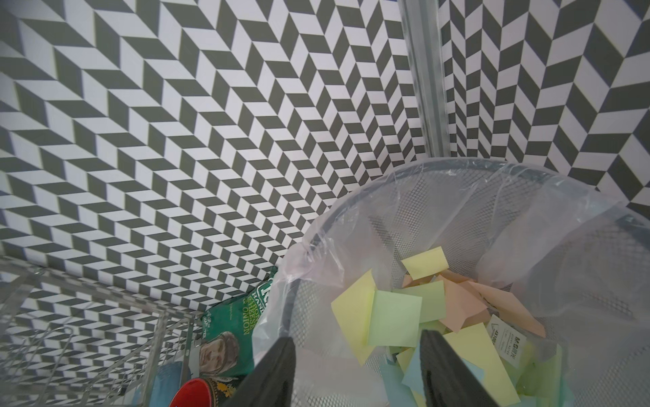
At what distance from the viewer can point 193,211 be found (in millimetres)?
350

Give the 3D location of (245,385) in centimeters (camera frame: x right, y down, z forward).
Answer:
(-2.5, 4.8, 6.6)

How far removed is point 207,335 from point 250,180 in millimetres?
342

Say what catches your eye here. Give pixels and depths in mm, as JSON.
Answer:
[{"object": "yellow-green sticky note", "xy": [387, 321], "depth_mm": 223}]

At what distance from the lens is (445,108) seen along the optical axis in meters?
0.35

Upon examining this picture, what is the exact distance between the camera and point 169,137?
273mm

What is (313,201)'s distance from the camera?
0.42m

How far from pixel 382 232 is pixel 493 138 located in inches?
7.89

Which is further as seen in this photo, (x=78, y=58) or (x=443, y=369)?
(x=78, y=58)

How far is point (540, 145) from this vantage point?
23.6cm

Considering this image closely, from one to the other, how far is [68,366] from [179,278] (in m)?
0.30

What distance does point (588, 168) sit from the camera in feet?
0.67

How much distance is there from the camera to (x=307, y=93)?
0.958ft

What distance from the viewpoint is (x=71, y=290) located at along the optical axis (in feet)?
1.15

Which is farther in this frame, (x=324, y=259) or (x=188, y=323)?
(x=188, y=323)

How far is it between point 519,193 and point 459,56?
190 millimetres

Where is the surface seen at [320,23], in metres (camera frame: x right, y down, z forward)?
(-0.012, -0.188, 0.248)

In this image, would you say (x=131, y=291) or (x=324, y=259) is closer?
(x=324, y=259)
